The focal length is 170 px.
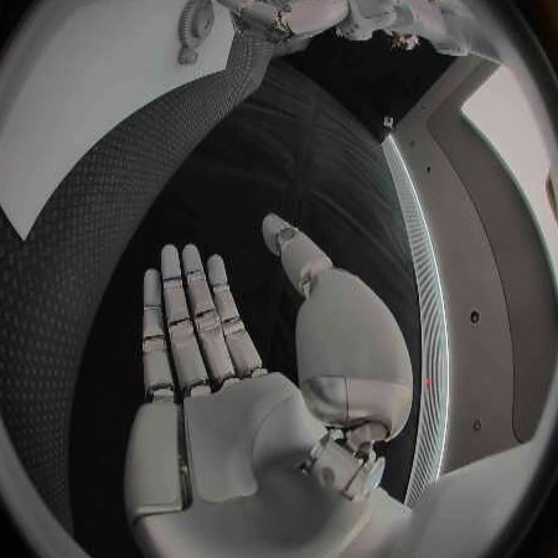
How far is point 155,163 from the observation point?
0.185 meters

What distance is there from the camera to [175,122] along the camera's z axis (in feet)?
0.590

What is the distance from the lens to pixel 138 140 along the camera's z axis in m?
0.128

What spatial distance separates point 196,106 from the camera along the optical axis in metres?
0.209

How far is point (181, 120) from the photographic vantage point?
19.4 cm

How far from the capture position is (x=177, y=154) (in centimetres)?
23.6
